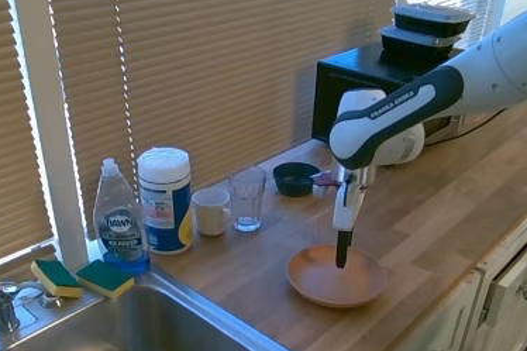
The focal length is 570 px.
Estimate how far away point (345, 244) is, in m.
1.11
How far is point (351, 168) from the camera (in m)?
0.97
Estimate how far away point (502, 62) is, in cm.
76.6
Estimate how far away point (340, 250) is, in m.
1.12
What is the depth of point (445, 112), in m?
0.84
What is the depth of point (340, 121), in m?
0.96
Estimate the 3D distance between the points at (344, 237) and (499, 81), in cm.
42.0
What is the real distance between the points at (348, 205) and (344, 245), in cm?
10.9
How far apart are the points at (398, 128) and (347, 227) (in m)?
0.24
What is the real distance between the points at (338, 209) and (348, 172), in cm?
8.0
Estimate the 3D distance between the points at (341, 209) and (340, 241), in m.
0.10
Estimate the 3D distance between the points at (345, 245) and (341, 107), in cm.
26.7
